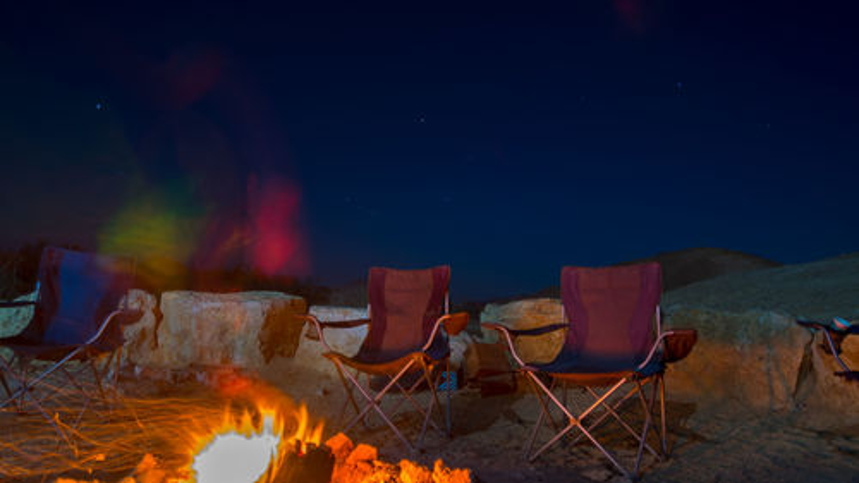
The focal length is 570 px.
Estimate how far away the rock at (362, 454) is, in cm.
193.8
